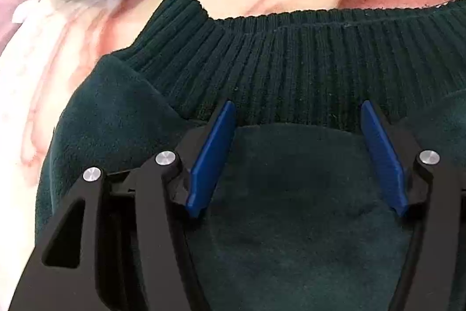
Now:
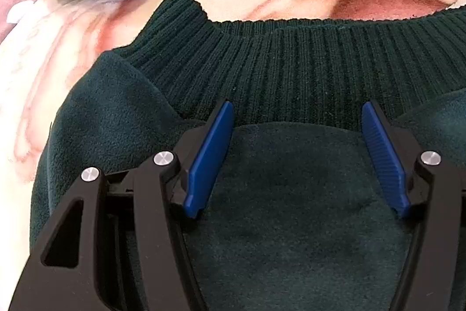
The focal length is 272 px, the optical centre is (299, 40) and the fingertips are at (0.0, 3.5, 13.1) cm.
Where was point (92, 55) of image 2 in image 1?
[94, 55]
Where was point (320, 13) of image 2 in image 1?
[327, 4]
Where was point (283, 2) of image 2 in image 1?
out of view
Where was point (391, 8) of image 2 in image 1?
out of view
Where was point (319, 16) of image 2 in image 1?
[325, 6]
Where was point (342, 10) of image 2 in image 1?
[350, 0]
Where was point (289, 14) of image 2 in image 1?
[294, 5]
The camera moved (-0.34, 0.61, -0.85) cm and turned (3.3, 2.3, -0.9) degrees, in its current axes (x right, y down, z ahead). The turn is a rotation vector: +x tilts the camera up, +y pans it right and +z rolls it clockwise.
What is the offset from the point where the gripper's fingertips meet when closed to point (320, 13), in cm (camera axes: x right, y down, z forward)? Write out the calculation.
Same point in image 1: (327, 4)
Lens distortion: small
Without the rotation = (327, 4) rotated by (-3.3, -2.3, 0.9) degrees = (316, 20)
Parallax in y = 20 - 13 = 7 px, too small to triangulate
Depth: about 23.0 cm
Right of the camera = (x - centre x) * depth / focal length = (320 - 299) * 23.0 / 272 = 1.8 cm
Down from the camera = (y - centre y) * depth / focal length = (13 - 40) * 23.0 / 272 = -2.3 cm
Offset = (right, down, depth) - fingertips = (1.8, -2.3, 23.0) - (0.0, 3.5, 13.1) = (1.8, -5.8, 9.9) cm
Would the fingertips close on that exact spot? no
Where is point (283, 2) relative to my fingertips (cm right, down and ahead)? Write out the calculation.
Same point in image 1: out of view, so can't triangulate
Depth: about 23.9 cm
Right of the camera = (x - centre x) * depth / focal length = (283 - 299) * 23.9 / 272 = -1.4 cm
Down from the camera = (y - centre y) * depth / focal length = (2 - 40) * 23.9 / 272 = -3.3 cm
Offset = (right, down, depth) - fingertips = (-1.4, -3.3, 23.9) - (0.0, 3.5, 13.1) = (-1.4, -6.8, 10.8) cm
Would the fingertips close on that exact spot? no
